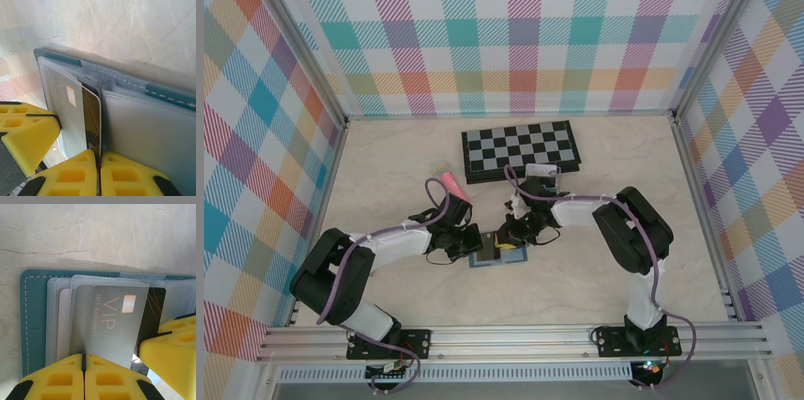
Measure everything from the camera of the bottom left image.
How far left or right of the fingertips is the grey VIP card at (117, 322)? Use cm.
2.0 cm to the right.
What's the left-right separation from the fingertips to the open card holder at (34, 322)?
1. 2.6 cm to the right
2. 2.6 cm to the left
2.
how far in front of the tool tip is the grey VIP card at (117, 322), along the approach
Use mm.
12 mm.
